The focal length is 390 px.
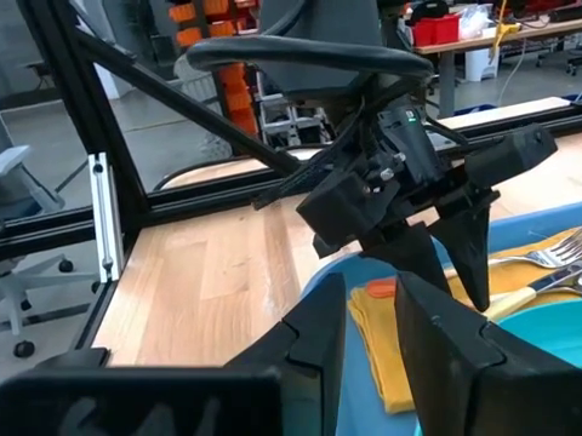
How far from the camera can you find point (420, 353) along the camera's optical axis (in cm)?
8.1

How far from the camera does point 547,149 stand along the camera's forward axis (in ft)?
0.656

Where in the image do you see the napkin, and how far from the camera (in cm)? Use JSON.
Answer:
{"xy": [383, 333], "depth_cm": 27.7}

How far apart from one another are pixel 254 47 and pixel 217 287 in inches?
10.82

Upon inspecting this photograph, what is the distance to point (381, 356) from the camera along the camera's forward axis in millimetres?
261

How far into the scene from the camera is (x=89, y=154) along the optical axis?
475 millimetres

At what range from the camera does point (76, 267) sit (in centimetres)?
207.8

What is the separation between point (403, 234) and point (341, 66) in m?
0.144

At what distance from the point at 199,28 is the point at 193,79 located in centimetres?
27.8

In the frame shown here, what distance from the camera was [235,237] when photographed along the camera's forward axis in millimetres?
462

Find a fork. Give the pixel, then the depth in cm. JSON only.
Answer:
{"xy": [565, 247], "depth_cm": 30.5}

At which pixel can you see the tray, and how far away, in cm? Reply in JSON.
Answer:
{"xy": [360, 359], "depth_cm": 27.2}

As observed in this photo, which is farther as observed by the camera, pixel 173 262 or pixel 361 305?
pixel 173 262

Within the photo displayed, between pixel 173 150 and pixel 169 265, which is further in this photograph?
pixel 173 150

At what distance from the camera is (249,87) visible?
2.240 metres

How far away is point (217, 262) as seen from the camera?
0.425m

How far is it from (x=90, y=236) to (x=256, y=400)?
544 millimetres

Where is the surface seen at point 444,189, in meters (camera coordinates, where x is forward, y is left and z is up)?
(0.239, -0.097, 0.018)

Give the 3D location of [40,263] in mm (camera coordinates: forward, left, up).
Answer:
(2025, 1212, -222)

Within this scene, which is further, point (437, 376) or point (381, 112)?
point (381, 112)
